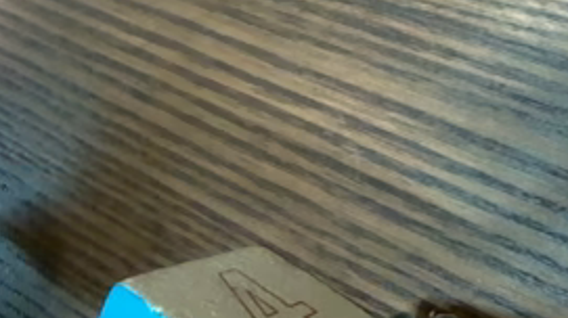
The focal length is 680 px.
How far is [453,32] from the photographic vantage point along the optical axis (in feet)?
0.32

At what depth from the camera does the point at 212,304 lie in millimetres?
93

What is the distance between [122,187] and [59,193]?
16 mm

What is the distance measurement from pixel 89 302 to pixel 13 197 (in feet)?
0.09

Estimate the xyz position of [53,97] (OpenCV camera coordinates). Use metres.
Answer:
(-0.044, -0.012, 0.143)

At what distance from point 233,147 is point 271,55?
0.02 meters

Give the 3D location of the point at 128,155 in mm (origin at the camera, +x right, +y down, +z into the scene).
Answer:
(-27, -1, 133)

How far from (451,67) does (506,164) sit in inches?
0.64

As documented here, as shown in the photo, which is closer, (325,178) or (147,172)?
(325,178)

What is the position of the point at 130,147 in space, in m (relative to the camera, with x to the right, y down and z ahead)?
(-0.027, -0.002, 0.132)

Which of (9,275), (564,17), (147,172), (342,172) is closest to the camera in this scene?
(564,17)

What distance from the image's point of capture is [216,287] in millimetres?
98

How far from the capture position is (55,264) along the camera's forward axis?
0.14m

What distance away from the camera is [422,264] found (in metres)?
0.10

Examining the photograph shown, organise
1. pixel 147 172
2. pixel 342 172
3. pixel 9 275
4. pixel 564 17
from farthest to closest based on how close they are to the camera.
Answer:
pixel 9 275 > pixel 147 172 > pixel 342 172 > pixel 564 17

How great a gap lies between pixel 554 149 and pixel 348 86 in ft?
0.11

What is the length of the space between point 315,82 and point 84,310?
0.07m

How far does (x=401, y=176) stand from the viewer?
0.335 feet

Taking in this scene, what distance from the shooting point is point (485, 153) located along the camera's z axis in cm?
9.4

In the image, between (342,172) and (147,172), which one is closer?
(342,172)

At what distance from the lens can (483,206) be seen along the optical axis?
9.5 cm

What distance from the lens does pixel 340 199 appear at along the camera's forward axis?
10.8cm

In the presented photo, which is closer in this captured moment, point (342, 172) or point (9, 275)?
point (342, 172)
